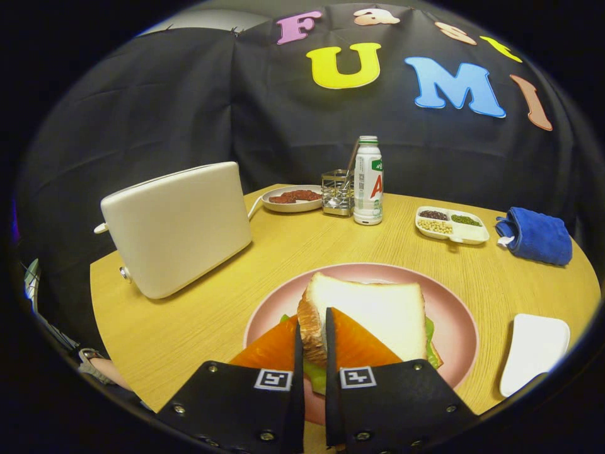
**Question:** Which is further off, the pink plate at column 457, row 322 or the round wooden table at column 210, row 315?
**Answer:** The round wooden table.

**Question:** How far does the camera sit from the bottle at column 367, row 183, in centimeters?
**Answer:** 35.9 cm.

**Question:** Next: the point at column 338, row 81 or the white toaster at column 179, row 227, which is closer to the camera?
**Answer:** The white toaster at column 179, row 227.

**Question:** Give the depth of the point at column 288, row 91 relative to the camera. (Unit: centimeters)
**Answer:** 64.3 cm.

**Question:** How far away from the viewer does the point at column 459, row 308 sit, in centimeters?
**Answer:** 13.0 cm.

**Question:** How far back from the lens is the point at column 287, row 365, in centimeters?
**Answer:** 7.3 cm.

